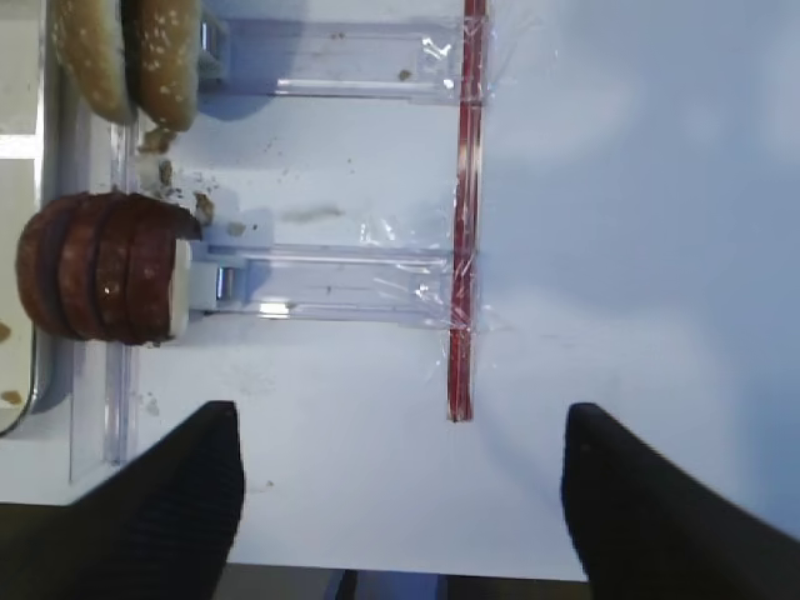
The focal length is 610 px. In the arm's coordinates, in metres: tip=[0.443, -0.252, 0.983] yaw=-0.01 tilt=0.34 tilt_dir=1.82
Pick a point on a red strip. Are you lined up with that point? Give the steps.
Red strip: at (466, 251)
Going straight down, the gripper lands at: (432, 331)
Offset right in the image ~ 0.016 m
Offset up in the image ~ 0.039 m
Image right, in the arm's axes = (cos(yaw), sin(yaw)) = (cos(-0.01), sin(-0.01)) = (1.000, -0.010)
Image up, in the arm's axes = (-sin(yaw), cos(yaw)) = (0.010, 1.000)
Move = offset right * image right + offset up * image up = 0.016 * (1.000, -0.010) + 0.039 * (0.010, 1.000) = (0.016, 0.039) m
Target = tip + move = (0.443, -0.252) + (0.016, 0.039) = (0.459, -0.213) m
Distance to move = sqrt(0.016**2 + 0.039**2) = 0.042 m
Lined up (within 0.02 m)? 0.042 >= 0.02, so no
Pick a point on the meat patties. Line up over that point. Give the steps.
Meat patties: at (105, 266)
Going straight down, the gripper lands at: (432, 331)
Offset right in the image ~ -0.125 m
Offset up in the image ~ 0.031 m
Image right, in the arm's axes = (cos(yaw), sin(yaw)) = (cos(-0.01), sin(-0.01)) = (1.000, -0.010)
Image up, in the arm's axes = (-sin(yaw), cos(yaw)) = (0.010, 1.000)
Move = offset right * image right + offset up * image up = -0.125 * (1.000, -0.010) + 0.031 * (0.010, 1.000) = (-0.125, 0.032) m
Target = tip + move = (0.443, -0.252) + (-0.125, 0.032) = (0.318, -0.220) m
Distance to move = sqrt((-0.125)**2 + 0.032**2) = 0.129 m
Lined up before the move (within 0.02 m)? 0.129 >= 0.02, so no
